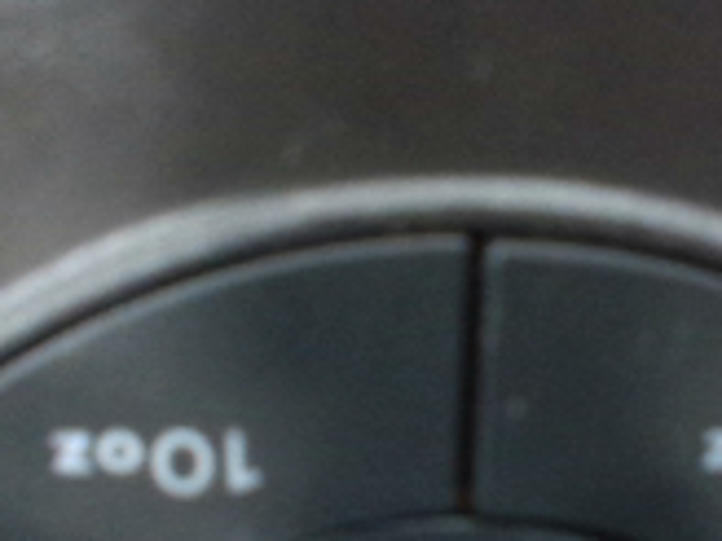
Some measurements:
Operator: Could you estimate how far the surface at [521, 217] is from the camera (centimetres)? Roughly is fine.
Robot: 5 centimetres.
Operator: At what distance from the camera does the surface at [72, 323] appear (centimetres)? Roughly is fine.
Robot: 5 centimetres.
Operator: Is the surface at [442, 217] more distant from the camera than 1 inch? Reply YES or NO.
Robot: YES.
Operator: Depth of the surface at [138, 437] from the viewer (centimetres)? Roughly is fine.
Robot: 6 centimetres.
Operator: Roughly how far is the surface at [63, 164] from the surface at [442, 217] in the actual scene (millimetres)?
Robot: 15 millimetres.
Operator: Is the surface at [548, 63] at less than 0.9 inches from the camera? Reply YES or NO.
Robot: NO.
